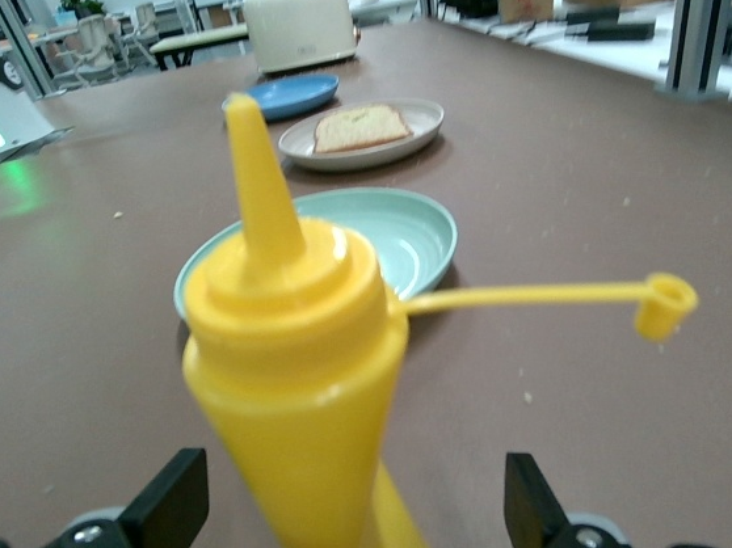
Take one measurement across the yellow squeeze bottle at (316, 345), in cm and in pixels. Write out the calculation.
Physical size: about 4.1 cm
Edges: (184, 364), (407, 333)
Size in the image = sqrt((407 - 184)^2 + (364 - 333)^2) = 225 px
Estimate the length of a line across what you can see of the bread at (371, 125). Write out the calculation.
Physical size: about 10.7 cm
Edges: (315, 136), (402, 120)
Size in the image = sqrt((402 - 315)^2 + (136 - 120)^2) = 88 px
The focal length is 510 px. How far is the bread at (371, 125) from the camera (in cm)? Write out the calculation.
Distance = focal length * physical size / size in the image = 510 * 10.7 / 88 = 62.0 cm
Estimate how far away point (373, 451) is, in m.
0.10
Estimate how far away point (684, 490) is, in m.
0.20
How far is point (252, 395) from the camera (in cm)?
8.5
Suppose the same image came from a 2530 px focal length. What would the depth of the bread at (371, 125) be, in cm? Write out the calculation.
Distance = focal length * physical size / size in the image = 2530 * 10.7 / 88 = 307.6 cm
